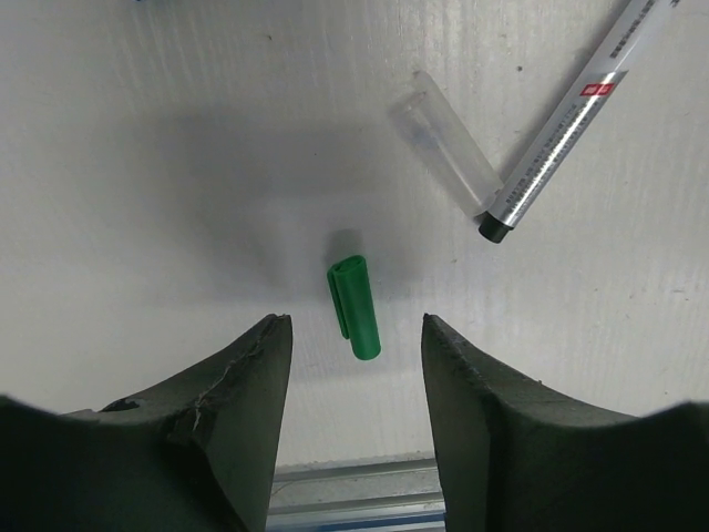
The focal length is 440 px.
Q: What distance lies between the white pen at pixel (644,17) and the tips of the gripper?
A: 4.6 inches
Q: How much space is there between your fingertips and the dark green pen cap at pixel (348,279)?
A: 0.6 inches
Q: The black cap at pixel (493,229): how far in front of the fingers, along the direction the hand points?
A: 0.7 inches
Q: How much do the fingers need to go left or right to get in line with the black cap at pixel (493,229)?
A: Right: 1.7 inches
